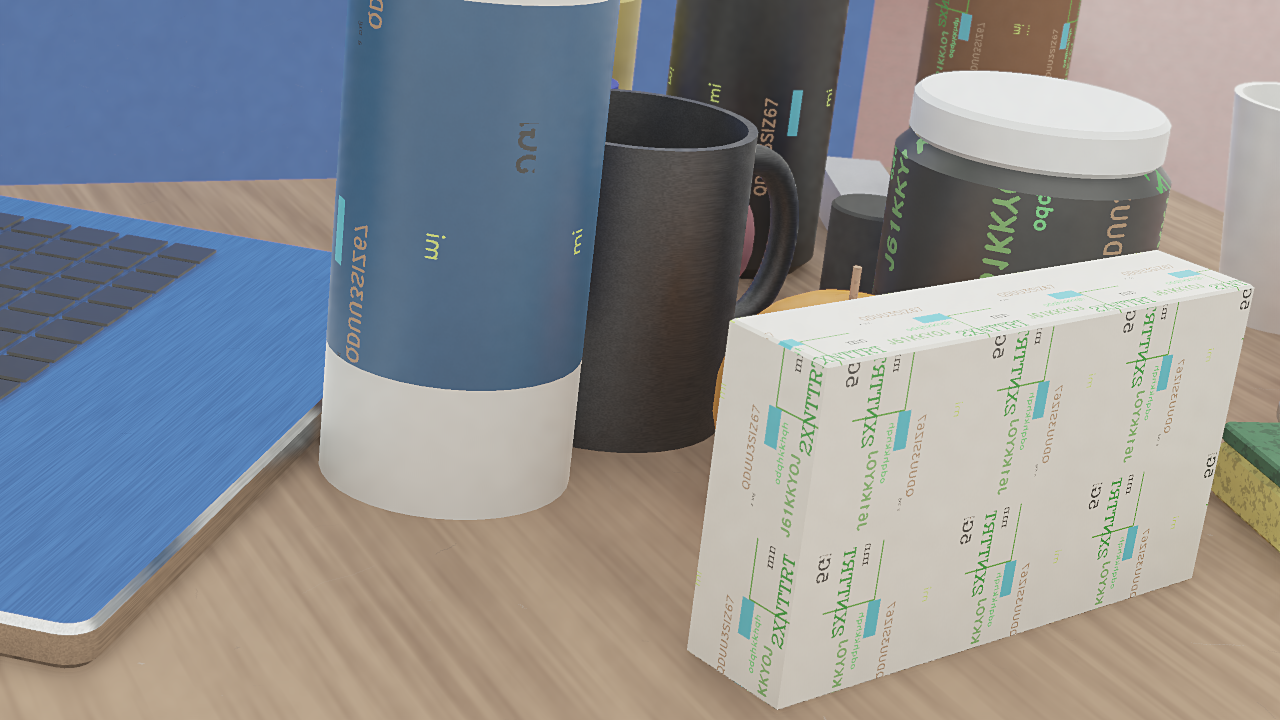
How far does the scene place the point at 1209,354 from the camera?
1.991 feet

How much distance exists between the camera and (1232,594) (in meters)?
0.635

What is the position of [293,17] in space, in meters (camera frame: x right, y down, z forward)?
(-0.190, -0.188, 1.187)

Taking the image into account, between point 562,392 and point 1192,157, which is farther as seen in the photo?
point 1192,157

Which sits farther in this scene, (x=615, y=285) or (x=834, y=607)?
(x=615, y=285)

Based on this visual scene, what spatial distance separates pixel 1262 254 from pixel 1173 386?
29.5 centimetres

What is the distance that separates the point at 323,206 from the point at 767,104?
7.68 inches

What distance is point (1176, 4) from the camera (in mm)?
5665

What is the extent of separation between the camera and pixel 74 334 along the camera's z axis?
2.280ft

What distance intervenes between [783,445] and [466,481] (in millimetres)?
130

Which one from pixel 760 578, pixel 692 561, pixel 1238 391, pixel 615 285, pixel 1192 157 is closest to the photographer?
pixel 760 578

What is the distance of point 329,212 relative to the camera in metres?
0.897

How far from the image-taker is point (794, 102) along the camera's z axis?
0.845m

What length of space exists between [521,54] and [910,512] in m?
0.160

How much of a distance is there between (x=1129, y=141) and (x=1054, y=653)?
0.167 meters

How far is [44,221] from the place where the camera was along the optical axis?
2.630 ft

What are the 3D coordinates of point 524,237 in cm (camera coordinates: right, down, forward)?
(-3.2, -3.4, 60.0)

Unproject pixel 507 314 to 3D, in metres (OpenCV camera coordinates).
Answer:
(-0.037, -0.013, 0.606)

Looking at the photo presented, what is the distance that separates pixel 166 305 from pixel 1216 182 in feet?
10.940

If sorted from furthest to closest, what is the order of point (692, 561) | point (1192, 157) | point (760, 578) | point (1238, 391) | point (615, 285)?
1. point (1192, 157)
2. point (1238, 391)
3. point (615, 285)
4. point (692, 561)
5. point (760, 578)

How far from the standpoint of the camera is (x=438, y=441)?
615mm

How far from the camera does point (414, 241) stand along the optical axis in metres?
0.597

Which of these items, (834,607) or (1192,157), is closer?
(834,607)
